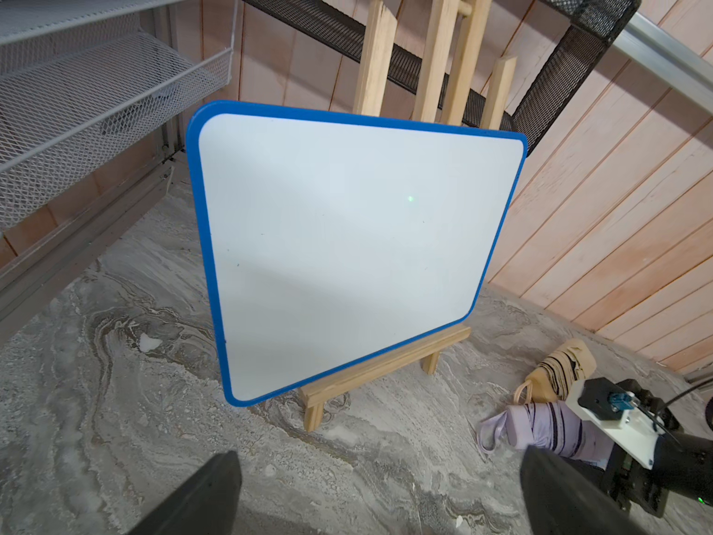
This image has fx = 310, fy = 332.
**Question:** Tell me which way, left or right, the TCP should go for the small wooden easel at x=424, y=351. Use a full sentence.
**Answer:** To bring the tool in line with the small wooden easel at x=424, y=351, nudge it right.

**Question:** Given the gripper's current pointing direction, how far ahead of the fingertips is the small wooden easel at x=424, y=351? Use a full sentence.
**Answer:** Looking down the gripper's axis, the fingertips are behind the small wooden easel at x=424, y=351 by 21.4 cm.

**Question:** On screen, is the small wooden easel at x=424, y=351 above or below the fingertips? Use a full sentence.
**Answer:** The small wooden easel at x=424, y=351 appears above the fingertips in the picture.

